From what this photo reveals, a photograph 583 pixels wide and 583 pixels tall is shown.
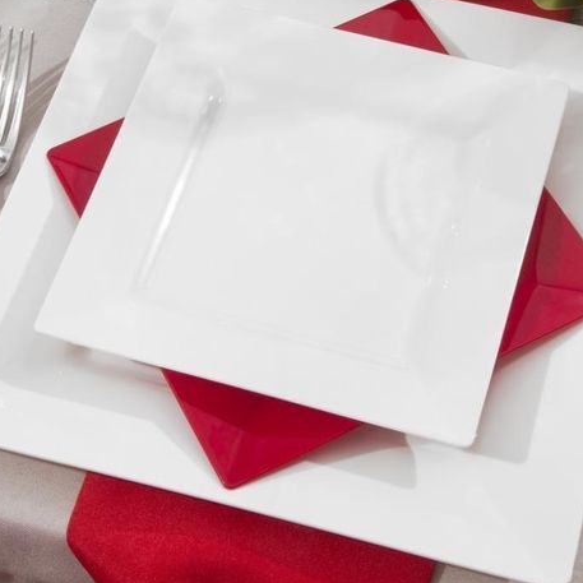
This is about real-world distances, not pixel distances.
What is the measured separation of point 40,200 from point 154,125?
0.08 meters

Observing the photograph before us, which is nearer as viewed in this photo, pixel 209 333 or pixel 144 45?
pixel 209 333

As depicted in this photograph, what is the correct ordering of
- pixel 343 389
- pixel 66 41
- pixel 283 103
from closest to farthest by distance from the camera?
pixel 343 389, pixel 283 103, pixel 66 41

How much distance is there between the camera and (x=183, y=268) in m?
0.54

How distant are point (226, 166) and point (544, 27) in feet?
0.71

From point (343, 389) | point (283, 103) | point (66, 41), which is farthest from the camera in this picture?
point (66, 41)

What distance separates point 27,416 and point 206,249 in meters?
0.12

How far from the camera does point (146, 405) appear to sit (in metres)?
0.53

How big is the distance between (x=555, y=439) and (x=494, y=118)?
18cm

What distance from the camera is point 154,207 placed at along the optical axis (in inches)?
21.8

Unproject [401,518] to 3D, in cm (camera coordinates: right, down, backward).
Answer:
(5, 11, -50)

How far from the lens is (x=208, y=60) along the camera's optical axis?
593 millimetres

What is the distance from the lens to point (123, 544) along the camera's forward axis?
0.55 m

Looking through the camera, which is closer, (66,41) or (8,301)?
(8,301)

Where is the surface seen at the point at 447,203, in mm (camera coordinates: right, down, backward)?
(84, -48, -553)

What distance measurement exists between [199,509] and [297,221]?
0.53ft

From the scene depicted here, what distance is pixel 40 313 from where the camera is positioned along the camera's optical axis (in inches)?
20.5

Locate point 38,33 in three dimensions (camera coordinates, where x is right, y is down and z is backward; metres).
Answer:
(-0.17, -0.18, -0.71)

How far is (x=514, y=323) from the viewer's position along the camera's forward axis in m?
0.53

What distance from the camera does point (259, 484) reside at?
20.0 inches

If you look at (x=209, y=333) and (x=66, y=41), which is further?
(x=66, y=41)

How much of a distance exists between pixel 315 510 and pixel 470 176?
197 millimetres

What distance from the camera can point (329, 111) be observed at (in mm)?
581
